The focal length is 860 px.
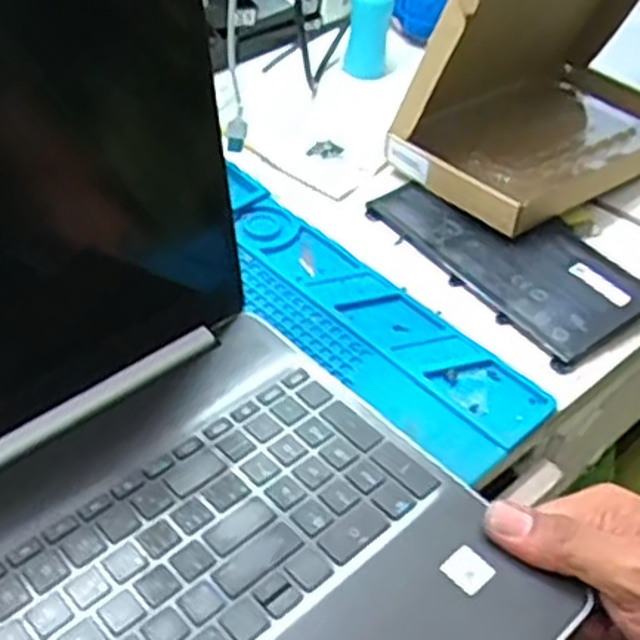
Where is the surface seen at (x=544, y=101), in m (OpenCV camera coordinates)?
(0.189, -0.184, 0.727)

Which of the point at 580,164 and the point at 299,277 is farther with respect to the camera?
the point at 580,164

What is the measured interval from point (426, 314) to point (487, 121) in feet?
0.815

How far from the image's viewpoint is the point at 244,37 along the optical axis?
74.9 centimetres

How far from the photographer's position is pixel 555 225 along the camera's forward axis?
58.9 centimetres

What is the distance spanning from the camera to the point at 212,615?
367 mm

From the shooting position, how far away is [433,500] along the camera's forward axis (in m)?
0.418

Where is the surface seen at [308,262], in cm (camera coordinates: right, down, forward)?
(-0.8, -3.8, 56.4)

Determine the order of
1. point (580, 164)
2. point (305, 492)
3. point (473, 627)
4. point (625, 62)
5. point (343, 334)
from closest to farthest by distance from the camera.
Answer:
point (473, 627)
point (305, 492)
point (343, 334)
point (580, 164)
point (625, 62)

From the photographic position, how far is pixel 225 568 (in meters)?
0.382

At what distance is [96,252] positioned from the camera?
0.618 m

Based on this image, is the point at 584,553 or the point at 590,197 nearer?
the point at 584,553

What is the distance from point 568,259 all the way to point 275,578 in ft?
0.974

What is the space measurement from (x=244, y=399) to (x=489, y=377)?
143 mm

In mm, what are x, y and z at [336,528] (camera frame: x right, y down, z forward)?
(7, 96, 401)

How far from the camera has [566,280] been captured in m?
0.550

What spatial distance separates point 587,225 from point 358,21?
27.8 cm

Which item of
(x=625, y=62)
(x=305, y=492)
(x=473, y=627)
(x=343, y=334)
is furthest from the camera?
(x=625, y=62)

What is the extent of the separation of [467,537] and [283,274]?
0.212m

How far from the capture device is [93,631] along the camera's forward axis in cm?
35.8

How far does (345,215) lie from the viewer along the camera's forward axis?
0.615 m

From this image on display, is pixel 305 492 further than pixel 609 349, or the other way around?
pixel 609 349

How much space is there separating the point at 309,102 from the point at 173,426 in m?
0.361
